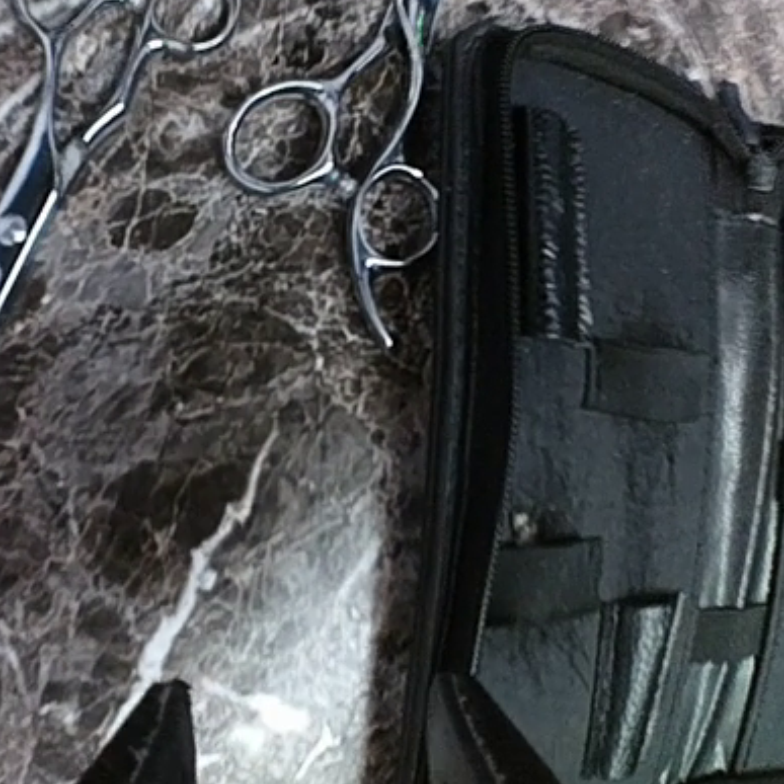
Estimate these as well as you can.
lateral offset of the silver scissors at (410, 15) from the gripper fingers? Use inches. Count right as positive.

+1.0

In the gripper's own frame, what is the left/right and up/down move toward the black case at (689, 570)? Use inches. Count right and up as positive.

(+4.2, -1.5)

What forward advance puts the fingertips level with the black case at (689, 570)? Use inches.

2.5

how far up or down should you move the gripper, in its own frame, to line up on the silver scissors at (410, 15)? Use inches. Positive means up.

+3.8

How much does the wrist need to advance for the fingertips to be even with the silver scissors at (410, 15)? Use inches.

4.9

